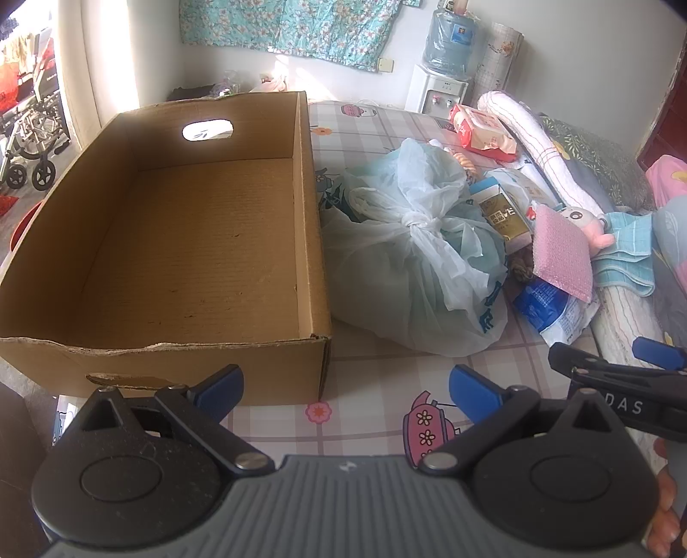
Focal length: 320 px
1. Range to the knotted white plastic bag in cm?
27.6
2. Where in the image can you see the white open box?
Not in view.
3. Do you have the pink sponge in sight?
Yes.
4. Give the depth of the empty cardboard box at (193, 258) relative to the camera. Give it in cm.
33.4
